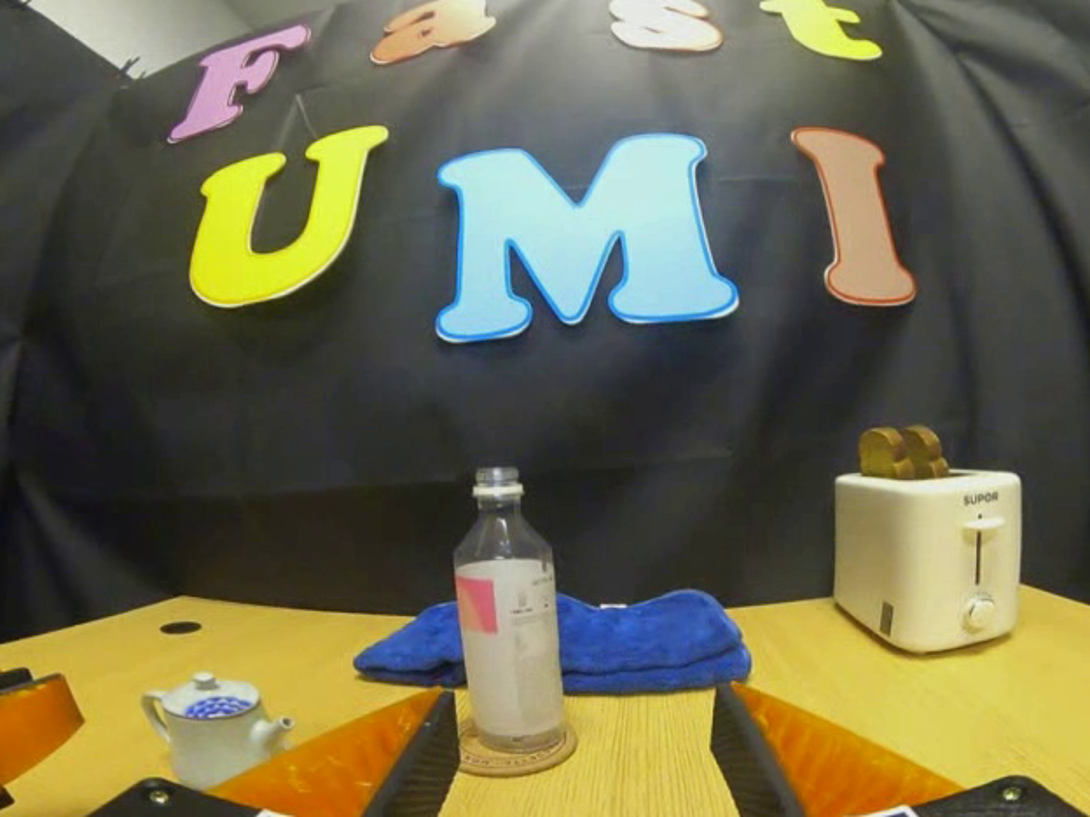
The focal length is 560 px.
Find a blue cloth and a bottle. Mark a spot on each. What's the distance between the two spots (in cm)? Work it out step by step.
Blue cloth: at (659, 646), depth ≈ 44.0 cm
Bottle: at (503, 562), depth ≈ 31.3 cm
Difference across the image ≈ 15.5 cm
Depth difference = 44.0 − 31.3 = 12.7 cm
Total distance = √(difference across the image² + depth difference²) = √(15.5² + 12.7²) = 20.0 cm
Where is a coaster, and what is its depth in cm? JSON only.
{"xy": [481, 760], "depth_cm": 30.0}
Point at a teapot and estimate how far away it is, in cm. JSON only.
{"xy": [224, 737], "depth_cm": 20.4}
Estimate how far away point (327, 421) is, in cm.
66.4
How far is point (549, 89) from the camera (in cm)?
64.9
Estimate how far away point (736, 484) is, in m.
0.62
